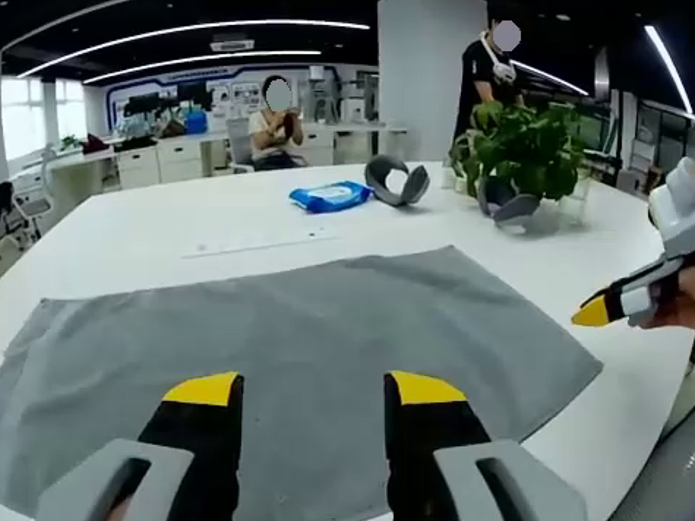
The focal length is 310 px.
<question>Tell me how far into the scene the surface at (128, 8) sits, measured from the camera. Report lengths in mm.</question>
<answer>2313</answer>
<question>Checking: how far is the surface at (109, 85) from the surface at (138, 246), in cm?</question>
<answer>708.0</answer>
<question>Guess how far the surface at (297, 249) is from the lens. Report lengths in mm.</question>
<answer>512</answer>
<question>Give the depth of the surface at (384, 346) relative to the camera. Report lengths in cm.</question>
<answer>31.7</answer>
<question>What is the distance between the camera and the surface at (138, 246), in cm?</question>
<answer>49.9</answer>
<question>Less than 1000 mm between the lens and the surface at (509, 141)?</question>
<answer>yes</answer>
